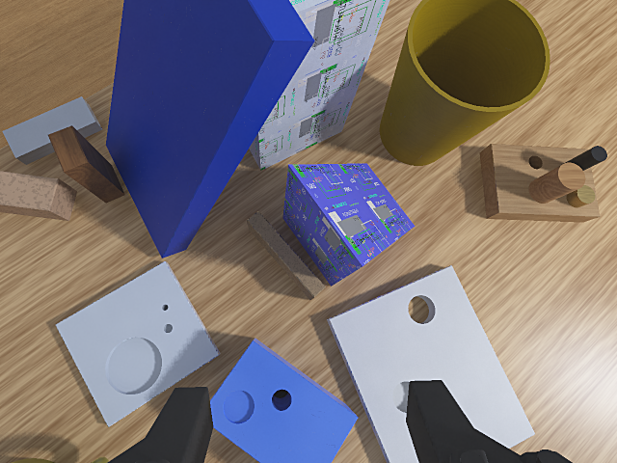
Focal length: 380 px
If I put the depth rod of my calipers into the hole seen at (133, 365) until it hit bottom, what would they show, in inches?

0.2

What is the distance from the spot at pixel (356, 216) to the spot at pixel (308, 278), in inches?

2.5

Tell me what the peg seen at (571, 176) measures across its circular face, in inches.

0.9

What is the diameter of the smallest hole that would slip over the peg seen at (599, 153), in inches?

0.5

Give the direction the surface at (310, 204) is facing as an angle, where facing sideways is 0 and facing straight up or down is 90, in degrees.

1

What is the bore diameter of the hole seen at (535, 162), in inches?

0.5

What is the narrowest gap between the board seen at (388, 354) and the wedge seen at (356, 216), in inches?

0.9

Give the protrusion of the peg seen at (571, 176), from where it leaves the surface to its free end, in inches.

1.3

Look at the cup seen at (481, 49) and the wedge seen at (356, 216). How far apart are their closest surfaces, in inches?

0.9

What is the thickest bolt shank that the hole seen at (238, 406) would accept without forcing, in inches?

0.8

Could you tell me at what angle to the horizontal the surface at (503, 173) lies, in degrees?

0

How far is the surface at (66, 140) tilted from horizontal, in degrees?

0

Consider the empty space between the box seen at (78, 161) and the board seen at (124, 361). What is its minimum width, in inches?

2.6

